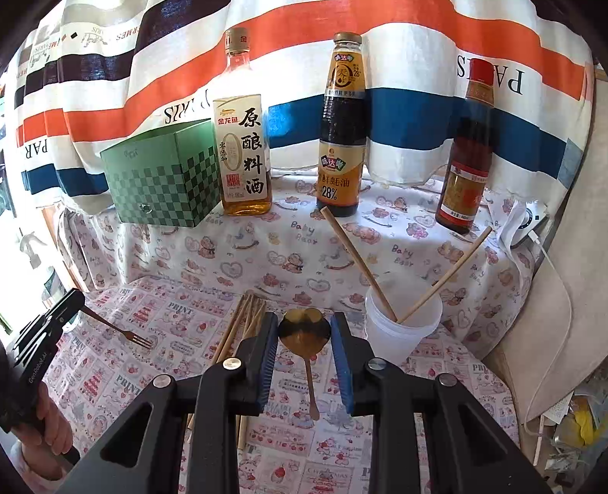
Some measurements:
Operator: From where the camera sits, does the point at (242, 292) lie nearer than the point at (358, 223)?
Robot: No
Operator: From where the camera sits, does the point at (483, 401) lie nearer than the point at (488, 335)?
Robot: Yes
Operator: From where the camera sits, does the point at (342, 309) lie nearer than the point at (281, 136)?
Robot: No
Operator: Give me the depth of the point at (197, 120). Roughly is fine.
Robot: About 31 cm
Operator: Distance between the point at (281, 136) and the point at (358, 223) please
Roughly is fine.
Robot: About 16 cm
